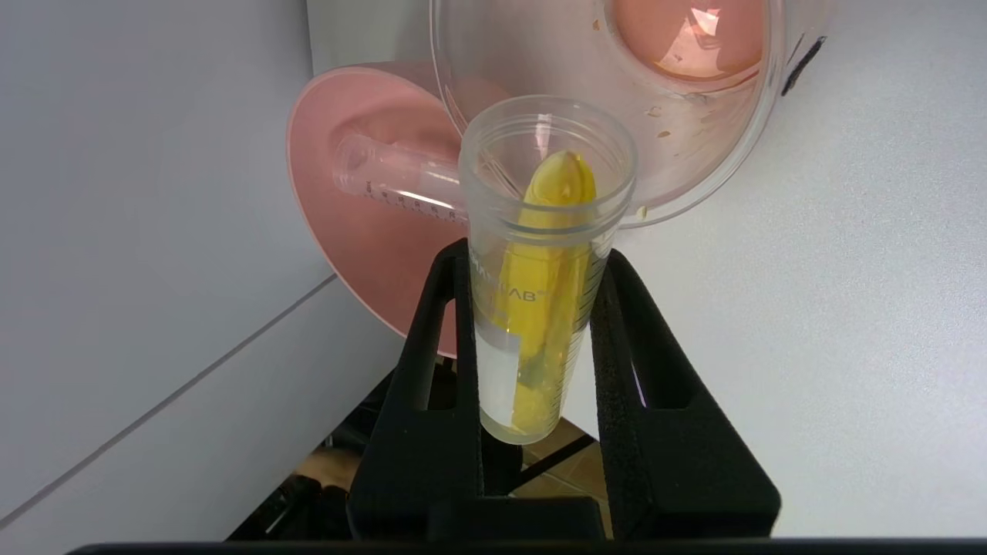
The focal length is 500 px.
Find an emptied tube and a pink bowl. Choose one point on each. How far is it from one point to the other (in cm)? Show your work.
Emptied tube: pixel (385, 172), depth ≈ 25.2 cm
Pink bowl: pixel (382, 241), depth ≈ 29.3 cm
Offset across the image ≈ 3.4 cm
Depth offset = 29.3 - 25.2 = 4.1 cm
Total distance = √(offset across the image² + depth offset²) = √(3.4² + 4.1²) = 5.3 cm
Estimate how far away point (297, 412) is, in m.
0.540
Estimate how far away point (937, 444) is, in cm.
22.4
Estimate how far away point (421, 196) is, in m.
0.250
